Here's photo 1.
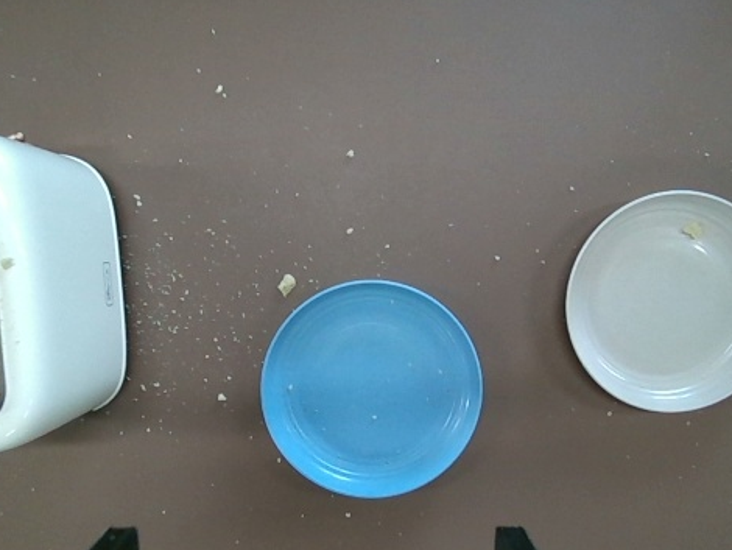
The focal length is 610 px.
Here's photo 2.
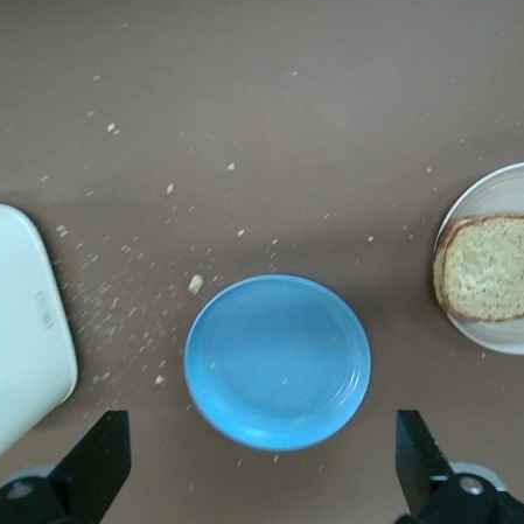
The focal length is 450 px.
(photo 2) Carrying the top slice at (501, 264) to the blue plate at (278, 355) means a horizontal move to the left in the frame.
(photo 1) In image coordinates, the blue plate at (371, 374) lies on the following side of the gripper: right.
